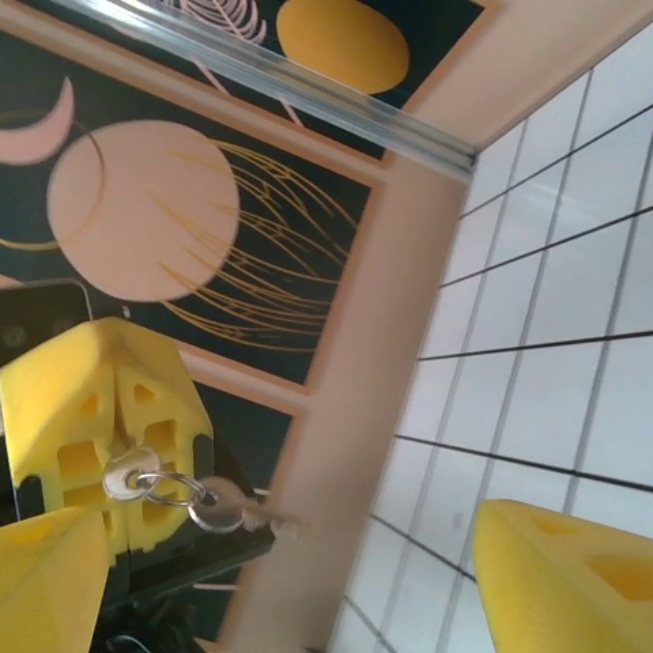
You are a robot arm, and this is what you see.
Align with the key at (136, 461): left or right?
Left.
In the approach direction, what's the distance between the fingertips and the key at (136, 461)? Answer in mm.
About 39 millimetres.
